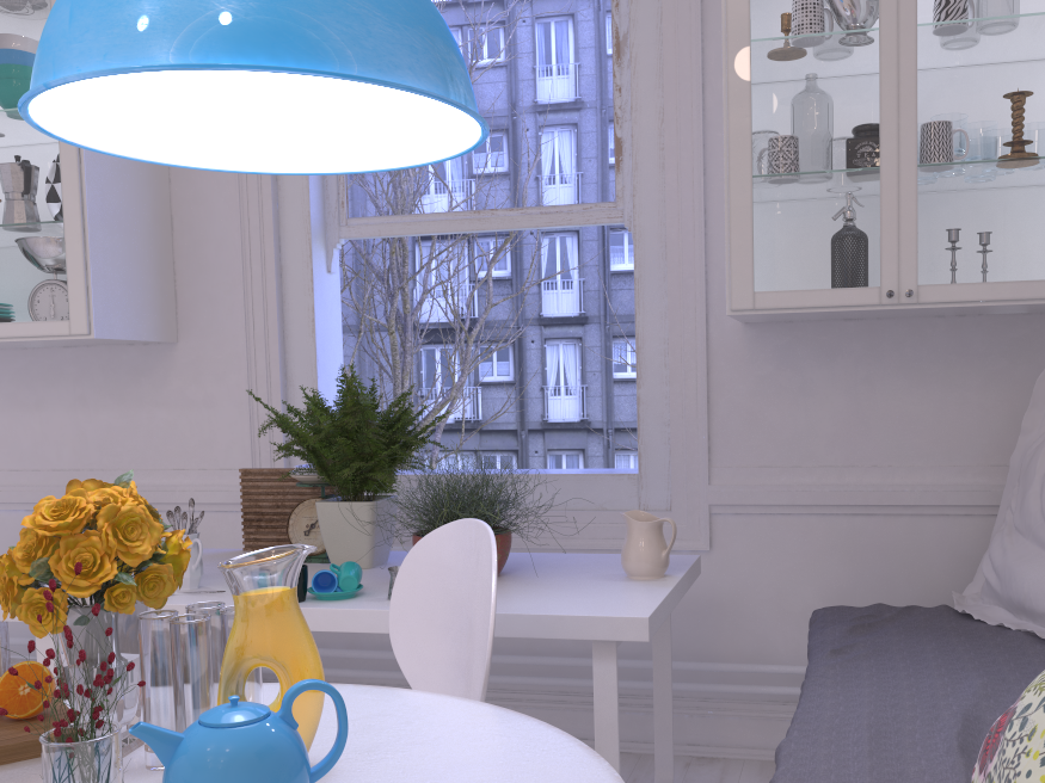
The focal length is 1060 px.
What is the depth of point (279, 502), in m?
2.993
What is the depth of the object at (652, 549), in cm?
249.1
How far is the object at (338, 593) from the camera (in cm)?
233.4
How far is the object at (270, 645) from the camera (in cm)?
123.2
